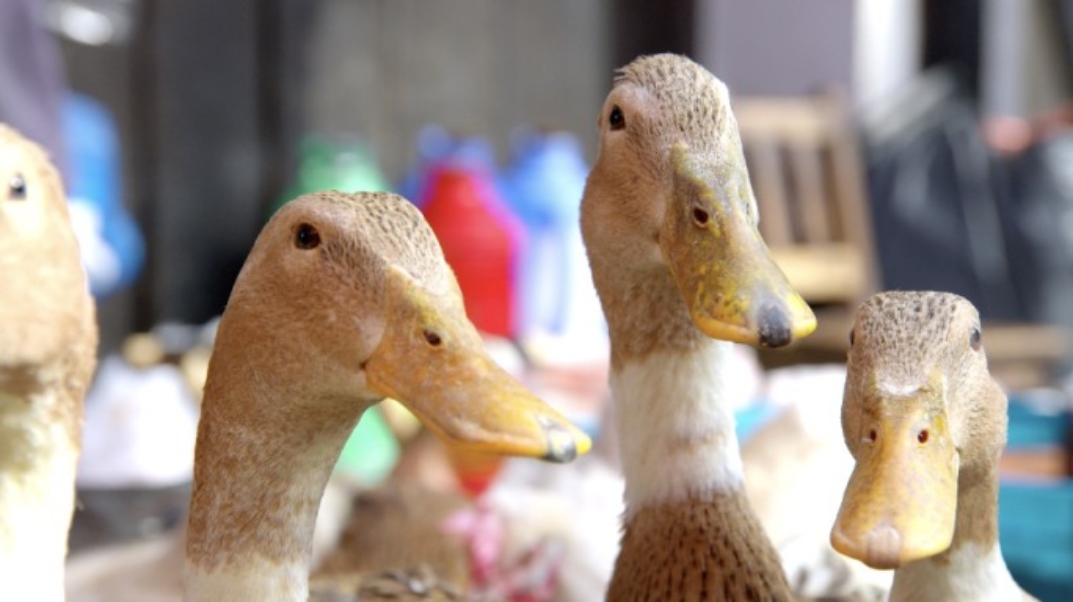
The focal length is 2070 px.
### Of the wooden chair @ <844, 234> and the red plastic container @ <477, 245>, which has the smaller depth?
The red plastic container is closest.

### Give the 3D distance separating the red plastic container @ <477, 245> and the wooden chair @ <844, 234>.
Close to 30 in.

